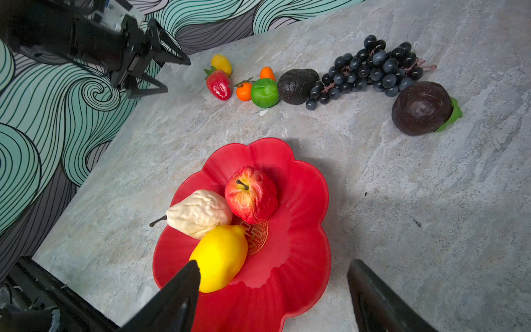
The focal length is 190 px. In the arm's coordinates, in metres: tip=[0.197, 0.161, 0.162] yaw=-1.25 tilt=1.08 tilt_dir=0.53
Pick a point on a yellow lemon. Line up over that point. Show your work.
Yellow lemon: pixel (220, 251)
Where the gripper would land: (313, 280)
Gap right in the image ≈ -0.102 m
Gap up in the image ≈ 0.027 m
Image right, in the arm's axes = (cos(yaw), sin(yaw)) = (cos(-1.25), sin(-1.25)) = (0.315, -0.949)
Image up, in the arm's axes = (-sin(yaw), cos(yaw)) = (0.949, 0.315)
Move = gap right · image right + gap up · image up = -0.102 · (0.315, -0.949) + 0.027 · (0.949, 0.315) = (-0.007, 0.105) m
New position = tip + move = (0.197, 0.161) + (-0.007, 0.105) = (0.190, 0.266) m
Length of the move = √((-0.007)² + 0.105²) = 0.105 m
Lined up before the move (within 0.02 m)? 0.105 ≥ 0.02, so no
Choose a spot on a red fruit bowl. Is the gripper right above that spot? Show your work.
Red fruit bowl: pixel (277, 286)
Where the gripper would land: (313, 280)
Gap right in the image ≈ -0.048 m
Gap up in the image ≈ -0.004 m
Image right, in the arm's axes = (cos(yaw), sin(yaw)) = (cos(-1.25), sin(-1.25)) = (0.315, -0.949)
Image up, in the arm's axes = (-sin(yaw), cos(yaw)) = (0.949, 0.315)
Move = gap right · image right + gap up · image up = -0.048 · (0.315, -0.949) + (-0.004) · (0.949, 0.315) = (-0.019, 0.044) m
New position = tip + move = (0.197, 0.161) + (-0.019, 0.044) = (0.178, 0.205) m
Length of the move = √((-0.019)² + 0.044²) = 0.048 m
Lined up (within 0.02 m)? 0.048 ≥ 0.02, so no
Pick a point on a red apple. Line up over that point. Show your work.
Red apple: pixel (249, 189)
Where the gripper would land: (313, 280)
Gap right in the image ≈ -0.064 m
Gap up in the image ≈ 0.093 m
Image right, in the arm's axes = (cos(yaw), sin(yaw)) = (cos(-1.25), sin(-1.25)) = (0.315, -0.949)
Image up, in the arm's axes = (-sin(yaw), cos(yaw)) = (0.949, 0.315)
Move = gap right · image right + gap up · image up = -0.064 · (0.315, -0.949) + 0.093 · (0.949, 0.315) = (0.068, 0.090) m
New position = tip + move = (0.197, 0.161) + (0.068, 0.090) = (0.265, 0.251) m
Length of the move = √(0.068² + 0.090²) = 0.113 m
Lined up before the move (within 0.02 m)? 0.113 ≥ 0.02, so no
